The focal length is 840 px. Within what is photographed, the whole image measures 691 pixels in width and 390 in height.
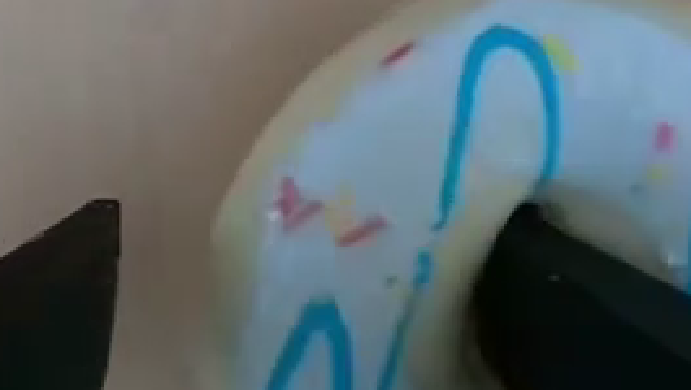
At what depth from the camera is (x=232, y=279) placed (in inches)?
3.80

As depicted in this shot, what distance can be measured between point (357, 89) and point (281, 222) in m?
0.017

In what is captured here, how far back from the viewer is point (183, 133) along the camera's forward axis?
117 mm

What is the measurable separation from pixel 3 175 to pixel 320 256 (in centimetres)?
5.1

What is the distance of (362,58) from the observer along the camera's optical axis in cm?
9.4

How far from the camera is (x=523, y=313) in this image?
0.098 m

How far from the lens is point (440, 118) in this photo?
0.305 feet

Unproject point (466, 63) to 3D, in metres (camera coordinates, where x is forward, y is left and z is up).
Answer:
(0.092, -0.013, 0.014)

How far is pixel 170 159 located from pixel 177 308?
0.021 metres

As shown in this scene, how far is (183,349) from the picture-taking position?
0.398 ft

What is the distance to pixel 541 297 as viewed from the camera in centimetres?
9.4

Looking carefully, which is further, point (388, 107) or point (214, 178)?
point (214, 178)

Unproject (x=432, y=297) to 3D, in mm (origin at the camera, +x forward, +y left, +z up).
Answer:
(97, -9, -11)

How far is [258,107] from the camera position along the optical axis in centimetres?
11.7

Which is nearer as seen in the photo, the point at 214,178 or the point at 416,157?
the point at 416,157

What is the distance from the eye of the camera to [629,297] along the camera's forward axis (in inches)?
3.34

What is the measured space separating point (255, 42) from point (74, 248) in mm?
43

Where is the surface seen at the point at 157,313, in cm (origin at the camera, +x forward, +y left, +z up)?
(12.0, 2.7, -1.7)

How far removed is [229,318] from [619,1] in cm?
5.5

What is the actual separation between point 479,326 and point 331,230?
23mm

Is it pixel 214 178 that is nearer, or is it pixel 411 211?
pixel 411 211
